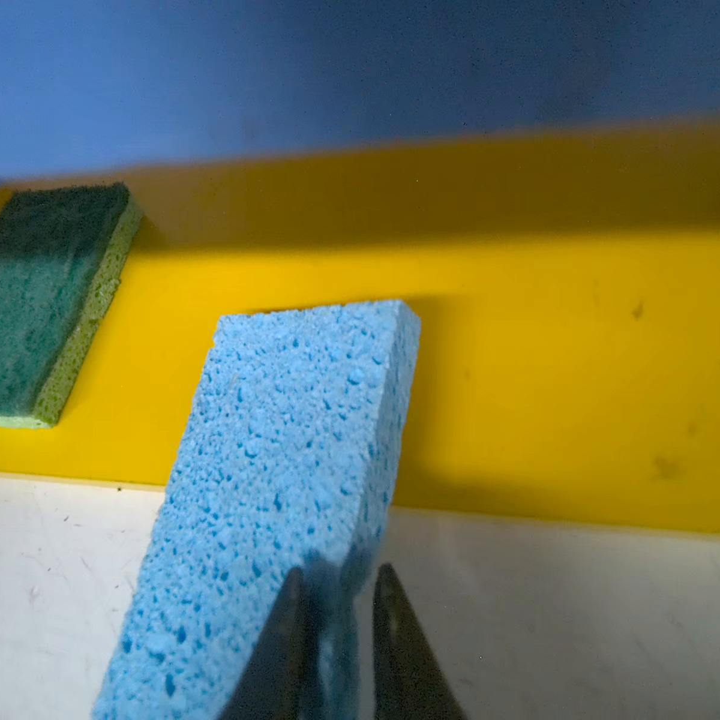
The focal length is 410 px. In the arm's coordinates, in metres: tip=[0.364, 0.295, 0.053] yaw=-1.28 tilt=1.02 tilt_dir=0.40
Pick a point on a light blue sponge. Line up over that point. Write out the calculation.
Light blue sponge: at (279, 488)
Going straight down, the gripper lands at: (336, 585)
Error right in the image ≈ -0.013 m
Error up in the image ≈ 0.020 m
Image right, in the arm's axes = (cos(yaw), sin(yaw)) = (cos(-1.28), sin(-1.28)) = (0.287, -0.958)
Image up, in the arm's axes = (-sin(yaw), cos(yaw)) = (0.958, 0.287)
Move = error right · image right + error up · image up = -0.013 · (0.287, -0.958) + 0.020 · (0.958, 0.287) = (0.015, 0.018) m
New position = tip + move = (0.364, 0.295) + (0.015, 0.018) = (0.379, 0.313) m
Distance to move = √(0.015² + 0.018²) = 0.023 m
Already lined up (within 0.02 m)? 0.023 ≥ 0.02, so no
